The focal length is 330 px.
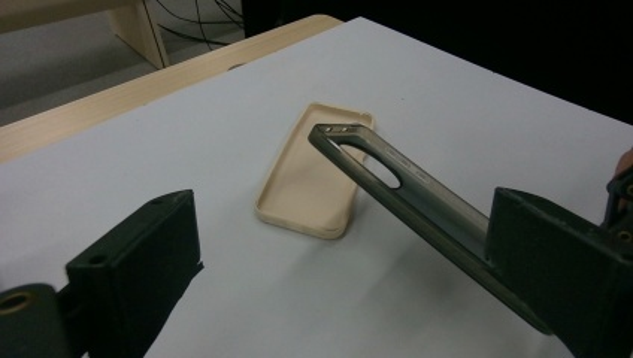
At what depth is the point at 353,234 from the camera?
0.27 meters

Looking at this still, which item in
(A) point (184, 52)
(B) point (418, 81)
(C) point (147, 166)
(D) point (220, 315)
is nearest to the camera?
(D) point (220, 315)

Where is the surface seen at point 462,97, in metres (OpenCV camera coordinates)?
(0.188, -0.105, 0.415)

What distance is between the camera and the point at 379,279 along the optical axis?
249 mm

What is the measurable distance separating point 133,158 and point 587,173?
1.512 ft

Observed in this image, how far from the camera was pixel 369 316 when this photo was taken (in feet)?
0.75

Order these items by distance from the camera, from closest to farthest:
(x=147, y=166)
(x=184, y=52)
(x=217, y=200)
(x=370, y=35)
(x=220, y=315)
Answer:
(x=220, y=315) < (x=217, y=200) < (x=147, y=166) < (x=370, y=35) < (x=184, y=52)

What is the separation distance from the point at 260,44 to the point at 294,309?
17.52 inches

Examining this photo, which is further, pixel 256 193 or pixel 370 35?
pixel 370 35

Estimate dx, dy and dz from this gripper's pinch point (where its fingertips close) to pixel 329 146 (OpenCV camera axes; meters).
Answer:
(-0.001, -0.027, 0.088)

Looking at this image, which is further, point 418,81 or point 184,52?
point 184,52

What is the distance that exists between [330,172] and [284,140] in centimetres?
6.5

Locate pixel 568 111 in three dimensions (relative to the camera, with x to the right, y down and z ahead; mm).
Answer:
(314, -85, 401)

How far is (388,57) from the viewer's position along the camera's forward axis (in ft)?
1.56

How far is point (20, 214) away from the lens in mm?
270

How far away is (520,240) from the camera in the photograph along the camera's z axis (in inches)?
3.22

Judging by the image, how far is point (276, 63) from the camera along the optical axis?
45.4cm

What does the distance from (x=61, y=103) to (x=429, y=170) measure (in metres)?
1.71

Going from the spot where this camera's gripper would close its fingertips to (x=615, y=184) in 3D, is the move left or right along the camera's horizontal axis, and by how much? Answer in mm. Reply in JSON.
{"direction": "right", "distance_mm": 136}

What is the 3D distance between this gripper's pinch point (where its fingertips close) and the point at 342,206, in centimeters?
18.0

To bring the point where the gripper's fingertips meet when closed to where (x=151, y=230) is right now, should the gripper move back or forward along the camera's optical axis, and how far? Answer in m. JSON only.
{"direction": "back", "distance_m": 0.043}

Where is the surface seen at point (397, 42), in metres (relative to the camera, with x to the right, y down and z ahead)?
(0.129, -0.216, 0.510)

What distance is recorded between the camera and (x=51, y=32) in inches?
73.44

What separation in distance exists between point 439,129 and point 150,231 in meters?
0.36

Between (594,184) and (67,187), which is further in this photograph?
(594,184)

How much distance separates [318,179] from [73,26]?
2.36 m

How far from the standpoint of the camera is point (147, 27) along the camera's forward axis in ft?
4.90
